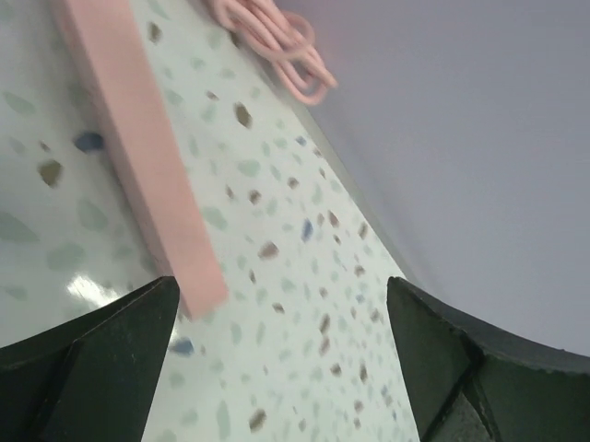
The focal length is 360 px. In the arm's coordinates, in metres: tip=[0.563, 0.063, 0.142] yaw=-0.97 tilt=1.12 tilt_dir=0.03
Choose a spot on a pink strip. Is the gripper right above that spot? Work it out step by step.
Pink strip: at (138, 157)
Spot straight below the gripper: (144, 263)
Offset right in the image ≈ -0.013 m
Offset up in the image ≈ 0.064 m
Image right, in the arm's axes = (cos(yaw), sin(yaw)) = (cos(-0.97), sin(-0.97)) = (0.565, -0.825)
Image up, in the arm's axes = (-sin(yaw), cos(yaw)) = (0.825, 0.565)
Move = offset right * image right + offset up * image up = -0.013 * (0.565, -0.825) + 0.064 * (0.825, 0.565) = (0.045, 0.047) m
Goal = tip + move = (0.563, 0.063) + (0.045, 0.047) = (0.608, 0.110) m
Distance to move = sqrt(0.045^2 + 0.047^2) = 0.065 m
Lined up (within 0.02 m)? 0.065 >= 0.02, so no
